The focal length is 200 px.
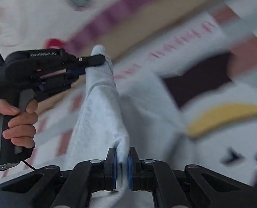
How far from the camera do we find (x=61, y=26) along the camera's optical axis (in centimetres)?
46.1

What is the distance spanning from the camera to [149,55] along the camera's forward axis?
431mm

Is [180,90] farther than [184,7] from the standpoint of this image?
No

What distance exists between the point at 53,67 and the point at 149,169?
0.203 metres

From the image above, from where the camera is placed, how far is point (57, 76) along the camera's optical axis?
280 mm

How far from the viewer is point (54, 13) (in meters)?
0.437

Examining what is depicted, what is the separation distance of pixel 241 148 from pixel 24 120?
0.264m

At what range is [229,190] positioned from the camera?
7.1 centimetres

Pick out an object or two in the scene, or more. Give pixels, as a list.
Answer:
- light blue garment (102, 109)
- yellow band (226, 115)

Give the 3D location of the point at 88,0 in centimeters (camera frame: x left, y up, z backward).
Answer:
(8.8, 23.5, -41.0)

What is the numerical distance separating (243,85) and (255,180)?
0.125 meters

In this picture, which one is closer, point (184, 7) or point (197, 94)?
point (197, 94)

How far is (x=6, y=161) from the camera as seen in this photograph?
211mm

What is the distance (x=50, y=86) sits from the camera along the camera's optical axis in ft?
0.921

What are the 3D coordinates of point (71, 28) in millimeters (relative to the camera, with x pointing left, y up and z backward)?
(138, 188, -465)

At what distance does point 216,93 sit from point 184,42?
15.3 cm

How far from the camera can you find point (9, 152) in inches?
8.65

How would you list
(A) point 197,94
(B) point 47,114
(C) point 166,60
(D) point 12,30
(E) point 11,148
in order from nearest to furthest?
(E) point 11,148, (A) point 197,94, (C) point 166,60, (D) point 12,30, (B) point 47,114
